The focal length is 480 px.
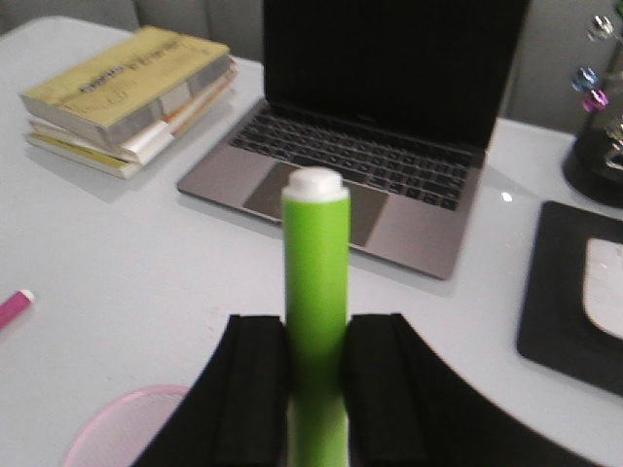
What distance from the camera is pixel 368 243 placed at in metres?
0.47

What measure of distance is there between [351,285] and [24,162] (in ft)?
1.37

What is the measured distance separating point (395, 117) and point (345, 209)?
530 millimetres

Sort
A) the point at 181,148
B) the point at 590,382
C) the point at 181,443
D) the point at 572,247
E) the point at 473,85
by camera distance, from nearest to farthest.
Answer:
the point at 181,443
the point at 590,382
the point at 572,247
the point at 473,85
the point at 181,148

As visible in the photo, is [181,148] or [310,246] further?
[181,148]

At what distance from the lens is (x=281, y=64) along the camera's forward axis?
2.055 ft

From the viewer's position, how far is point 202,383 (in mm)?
87

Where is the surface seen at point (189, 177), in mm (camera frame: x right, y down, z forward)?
(-134, -50, 540)

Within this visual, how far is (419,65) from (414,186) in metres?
0.14

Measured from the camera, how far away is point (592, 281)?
0.42 metres

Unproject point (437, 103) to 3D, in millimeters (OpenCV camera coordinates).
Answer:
(153, -141, 572)

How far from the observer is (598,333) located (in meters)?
0.41

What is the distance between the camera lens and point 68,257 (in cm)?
46.6

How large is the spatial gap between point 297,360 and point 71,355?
34.9cm

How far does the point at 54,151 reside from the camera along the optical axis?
576mm

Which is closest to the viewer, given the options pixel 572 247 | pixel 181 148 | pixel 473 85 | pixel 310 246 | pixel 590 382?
pixel 310 246

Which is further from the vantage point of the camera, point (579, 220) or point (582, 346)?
point (579, 220)

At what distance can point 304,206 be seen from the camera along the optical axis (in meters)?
0.10

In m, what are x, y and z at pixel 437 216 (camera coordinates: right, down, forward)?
(0.134, -0.006, 0.499)

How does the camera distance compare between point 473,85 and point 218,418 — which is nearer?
point 218,418

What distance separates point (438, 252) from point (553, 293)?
0.10 meters

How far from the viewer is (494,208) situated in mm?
521

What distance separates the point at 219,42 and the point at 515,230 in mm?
771
